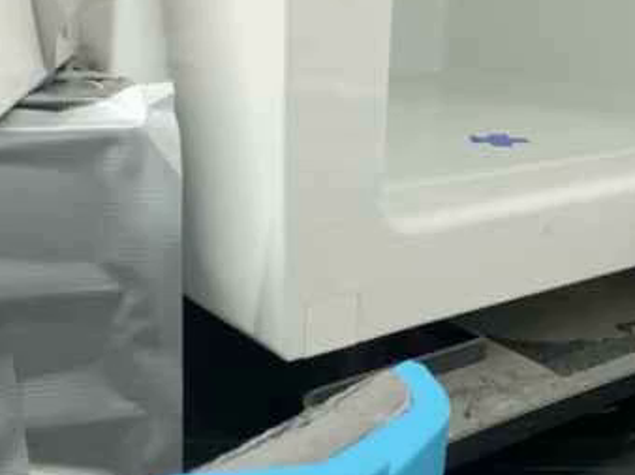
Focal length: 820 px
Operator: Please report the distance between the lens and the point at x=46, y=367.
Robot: 8.2 inches.
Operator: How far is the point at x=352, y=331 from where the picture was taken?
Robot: 9.5 inches.
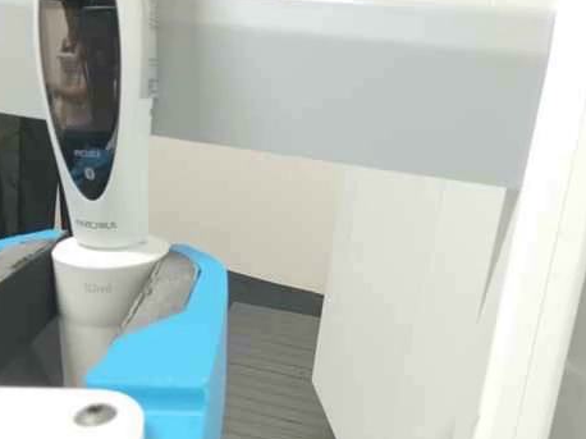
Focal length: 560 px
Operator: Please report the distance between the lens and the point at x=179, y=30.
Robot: 7.0 inches.
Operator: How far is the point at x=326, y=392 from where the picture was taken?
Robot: 19.0 inches.
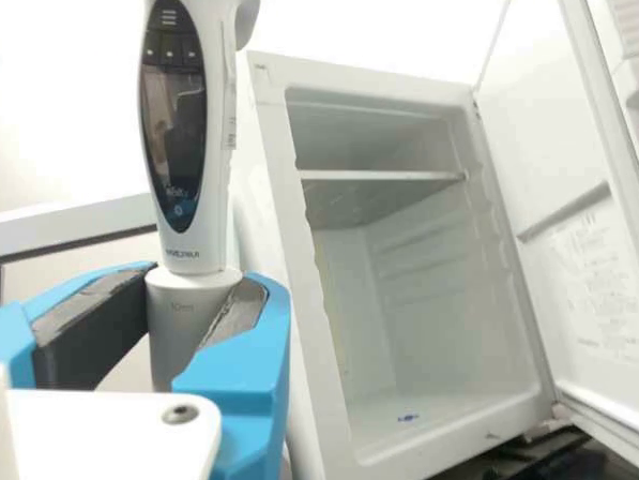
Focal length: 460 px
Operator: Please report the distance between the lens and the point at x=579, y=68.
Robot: 12.8 inches.
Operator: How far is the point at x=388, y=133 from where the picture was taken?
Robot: 24.7 inches.
